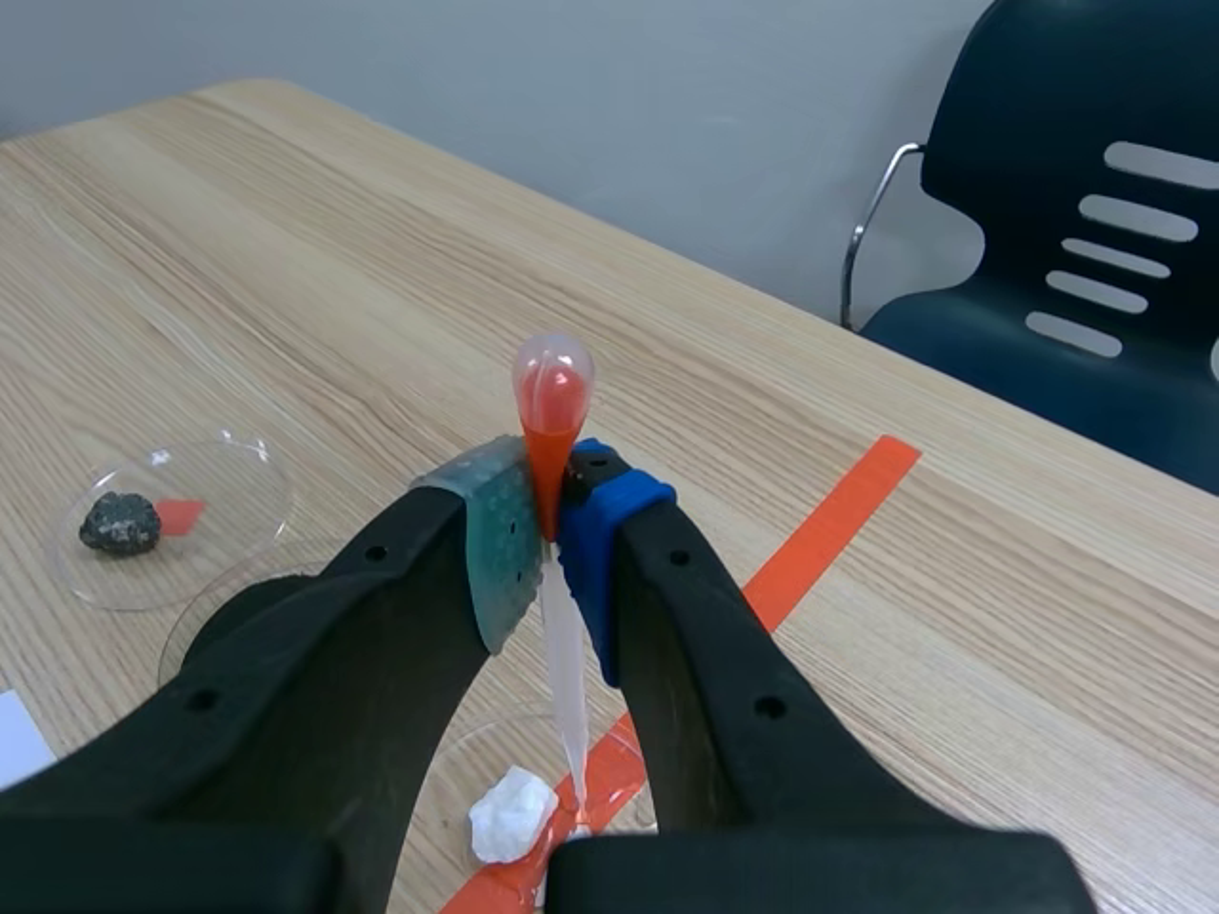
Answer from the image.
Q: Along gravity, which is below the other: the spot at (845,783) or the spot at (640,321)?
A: the spot at (640,321)
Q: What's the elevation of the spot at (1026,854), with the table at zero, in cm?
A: ~19.8cm
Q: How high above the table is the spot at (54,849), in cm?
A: ~19.8cm
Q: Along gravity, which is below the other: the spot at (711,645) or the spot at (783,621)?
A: the spot at (783,621)
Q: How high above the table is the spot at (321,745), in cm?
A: ~17.9cm
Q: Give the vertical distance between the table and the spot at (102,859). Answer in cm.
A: ~20.0cm
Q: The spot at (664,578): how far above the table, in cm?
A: ~17.8cm
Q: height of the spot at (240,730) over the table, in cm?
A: ~19.0cm
